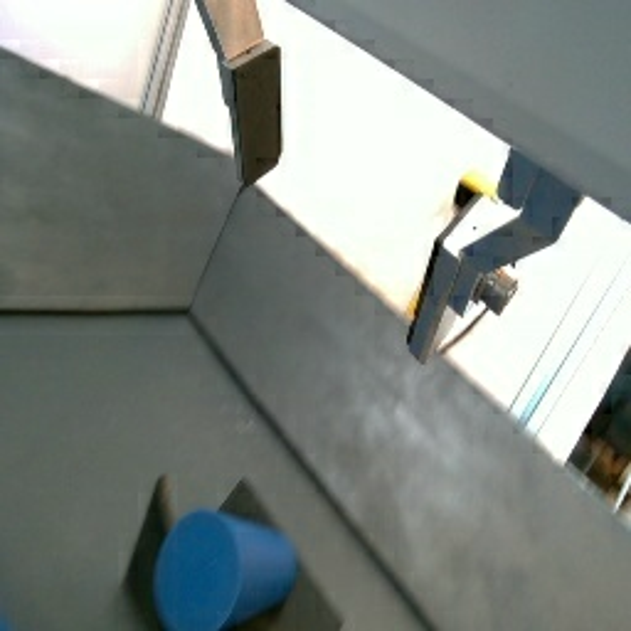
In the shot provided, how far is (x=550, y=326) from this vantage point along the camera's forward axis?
520mm

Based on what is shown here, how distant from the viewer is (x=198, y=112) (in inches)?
34.90

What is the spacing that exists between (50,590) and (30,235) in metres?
0.281

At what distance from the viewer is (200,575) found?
17.1cm

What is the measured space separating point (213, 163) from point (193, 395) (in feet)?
1.021

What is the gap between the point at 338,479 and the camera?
1.444 ft

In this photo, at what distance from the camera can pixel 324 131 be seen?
69.2cm

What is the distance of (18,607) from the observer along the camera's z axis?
227 millimetres

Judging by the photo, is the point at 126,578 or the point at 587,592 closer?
the point at 126,578

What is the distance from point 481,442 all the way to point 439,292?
1.270 feet

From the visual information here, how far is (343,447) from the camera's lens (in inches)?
17.95

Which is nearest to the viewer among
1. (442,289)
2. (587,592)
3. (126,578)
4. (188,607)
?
(442,289)

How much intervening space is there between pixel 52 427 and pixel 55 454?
2.4cm

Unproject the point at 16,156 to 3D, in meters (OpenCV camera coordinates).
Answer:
(-0.301, -0.125, 0.394)

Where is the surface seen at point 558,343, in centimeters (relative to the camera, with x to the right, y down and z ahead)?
(32.5, 2.5, 49.7)

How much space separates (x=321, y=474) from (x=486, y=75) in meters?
0.412

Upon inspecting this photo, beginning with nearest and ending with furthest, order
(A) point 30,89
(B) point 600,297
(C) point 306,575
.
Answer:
1. (C) point 306,575
2. (A) point 30,89
3. (B) point 600,297

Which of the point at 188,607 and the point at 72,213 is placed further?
the point at 72,213

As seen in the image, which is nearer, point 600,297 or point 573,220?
point 600,297

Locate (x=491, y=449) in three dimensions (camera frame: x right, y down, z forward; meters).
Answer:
(0.212, 0.114, 0.443)

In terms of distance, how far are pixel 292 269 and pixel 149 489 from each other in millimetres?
318

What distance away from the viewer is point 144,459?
347mm

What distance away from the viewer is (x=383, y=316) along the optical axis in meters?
0.532
